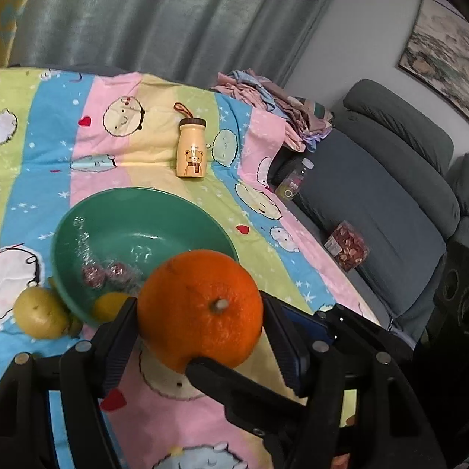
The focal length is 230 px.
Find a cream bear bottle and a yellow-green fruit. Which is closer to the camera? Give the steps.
Cream bear bottle: pixel (191, 148), depth: about 47.4 cm
Yellow-green fruit: pixel (40, 315), depth: about 16.1 cm
Comparison: 16.1 < 47.4
Closer to the camera: yellow-green fruit
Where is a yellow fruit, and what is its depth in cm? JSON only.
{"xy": [109, 305], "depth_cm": 20.1}
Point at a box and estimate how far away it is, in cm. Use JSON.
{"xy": [347, 245], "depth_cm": 56.0}
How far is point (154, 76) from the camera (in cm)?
40.0
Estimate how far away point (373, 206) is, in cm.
58.8
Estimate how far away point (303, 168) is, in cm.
66.3
